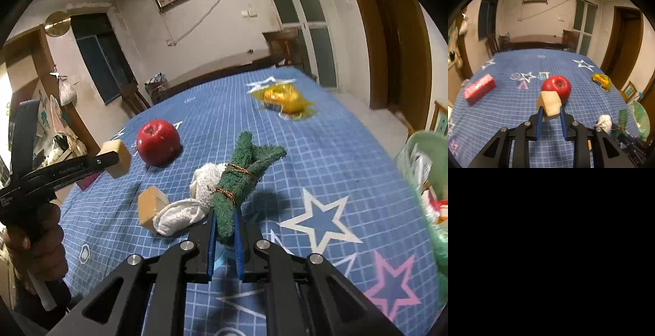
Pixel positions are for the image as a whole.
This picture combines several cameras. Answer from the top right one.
**Question:** Is the camera closer to the red apple at [557, 86] than to the yellow wrapper at [602, 80]? True or false?
**Answer:** True

**Question:** is the camera less than 0.8 m away from the point at [600, 47]
True or false?
**Answer:** False

**Question:** What's the depth to the tan foam block at [550, 103]? Roughly is fine.
**Answer:** 0.11 m

**Question:** Give me the depth of the point at [568, 101]. Roughly is fine.
**Answer:** 0.23 m

**Question:** Depth of the point at [581, 59] from the viewer? Roughly is fine.
**Answer:** 0.52 m

**Question:** which is nearer, the point at [529, 125] or the point at [560, 43]
**Answer:** The point at [529, 125]

**Question:** What depth does the camera see the point at [529, 84] at? Roughly is fine.
**Answer:** 0.26 m

**Question:** How far is the tan foam block at [550, 103] to the point at [600, 47]? Roughly is fine.
**Answer:** 2.31 m

